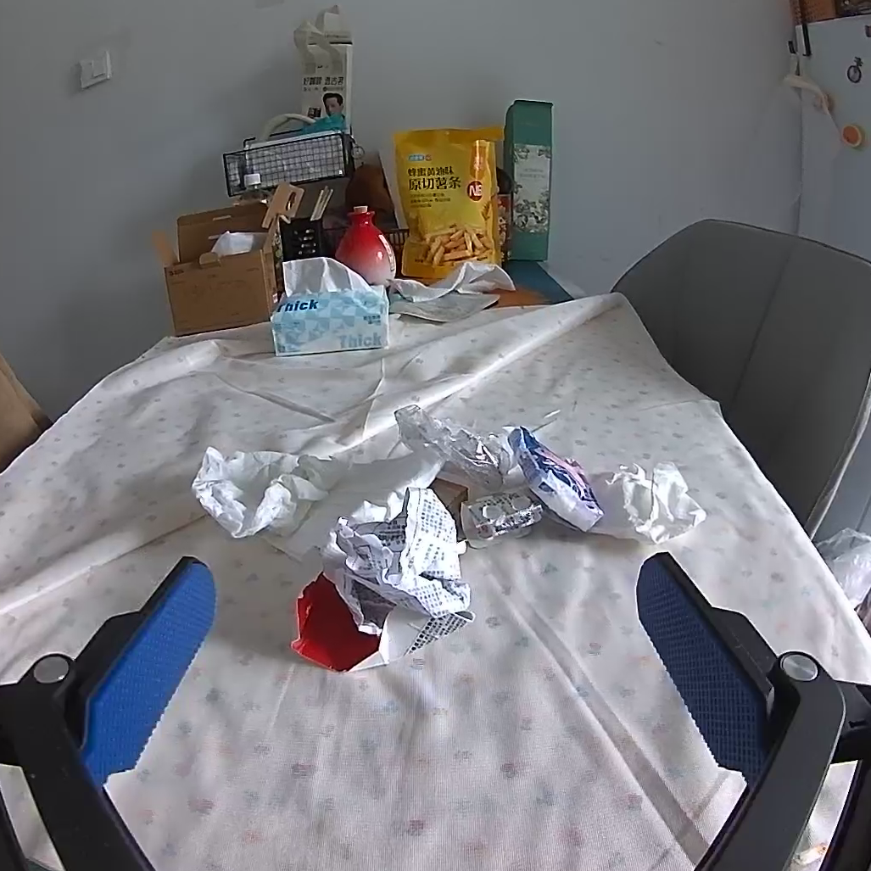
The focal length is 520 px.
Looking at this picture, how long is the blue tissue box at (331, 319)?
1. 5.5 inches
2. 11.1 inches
1

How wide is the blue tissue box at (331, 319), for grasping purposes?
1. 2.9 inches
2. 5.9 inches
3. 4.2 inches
1

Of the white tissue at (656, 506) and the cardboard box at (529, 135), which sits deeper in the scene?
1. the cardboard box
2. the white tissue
1

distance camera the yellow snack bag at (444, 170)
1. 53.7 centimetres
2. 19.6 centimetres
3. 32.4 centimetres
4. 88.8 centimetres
4

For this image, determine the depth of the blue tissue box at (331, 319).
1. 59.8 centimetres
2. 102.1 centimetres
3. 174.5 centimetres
1

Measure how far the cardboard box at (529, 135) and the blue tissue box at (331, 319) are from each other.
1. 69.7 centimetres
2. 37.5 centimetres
1

